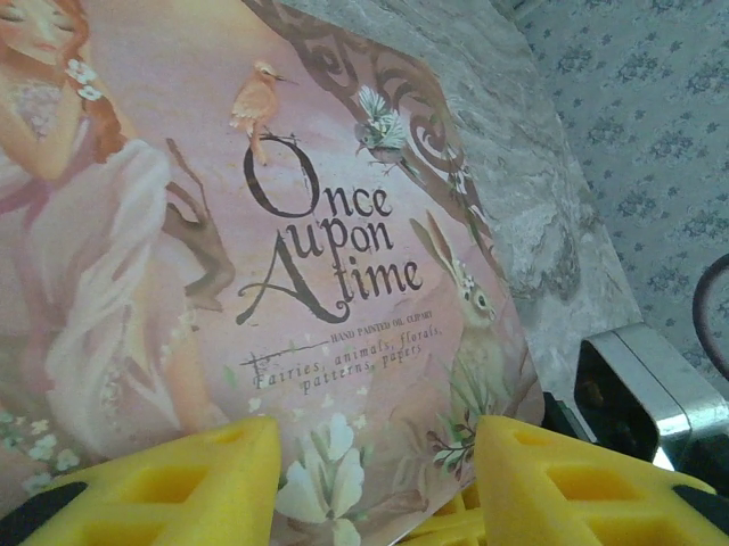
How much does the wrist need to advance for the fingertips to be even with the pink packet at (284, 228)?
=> It's 4.3 cm.
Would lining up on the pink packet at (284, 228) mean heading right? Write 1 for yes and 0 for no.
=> 0
